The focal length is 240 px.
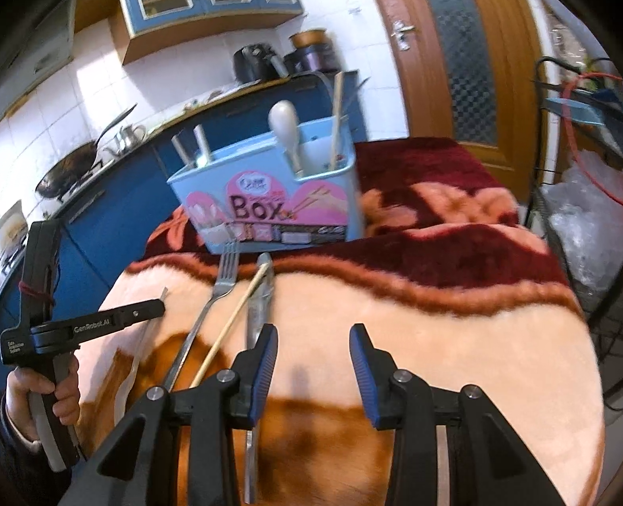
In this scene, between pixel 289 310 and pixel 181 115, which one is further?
pixel 181 115

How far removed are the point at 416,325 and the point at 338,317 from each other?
2.11 inches

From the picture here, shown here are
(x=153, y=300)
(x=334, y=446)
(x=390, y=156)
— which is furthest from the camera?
(x=390, y=156)

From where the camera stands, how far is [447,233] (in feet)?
0.618

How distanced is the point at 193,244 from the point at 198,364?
22.7 cm

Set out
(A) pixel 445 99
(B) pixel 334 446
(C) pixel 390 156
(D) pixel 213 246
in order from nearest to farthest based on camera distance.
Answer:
1. (B) pixel 334 446
2. (D) pixel 213 246
3. (C) pixel 390 156
4. (A) pixel 445 99

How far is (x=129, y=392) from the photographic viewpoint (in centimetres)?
14.7

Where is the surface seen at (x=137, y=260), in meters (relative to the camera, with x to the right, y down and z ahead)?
(-0.312, 0.009, 0.356)

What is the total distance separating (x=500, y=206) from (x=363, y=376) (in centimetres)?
24.7

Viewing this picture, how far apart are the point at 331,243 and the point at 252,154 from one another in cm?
10.8

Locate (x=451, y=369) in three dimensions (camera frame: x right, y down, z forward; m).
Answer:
(0.080, 0.065, 0.110)

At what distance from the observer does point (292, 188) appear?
19.8 cm

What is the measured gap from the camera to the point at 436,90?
0.936m

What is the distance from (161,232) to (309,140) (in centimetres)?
32.6

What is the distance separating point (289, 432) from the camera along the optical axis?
10.8cm

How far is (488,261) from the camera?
0.156 m

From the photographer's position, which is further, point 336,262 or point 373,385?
point 336,262

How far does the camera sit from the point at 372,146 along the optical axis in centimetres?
41.9

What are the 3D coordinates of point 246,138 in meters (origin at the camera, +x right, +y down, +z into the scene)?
(-0.251, -0.448, 0.851)

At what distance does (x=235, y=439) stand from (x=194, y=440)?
90mm

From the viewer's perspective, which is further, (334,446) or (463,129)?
(463,129)

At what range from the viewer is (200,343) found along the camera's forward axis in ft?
0.578

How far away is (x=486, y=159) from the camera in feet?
3.305
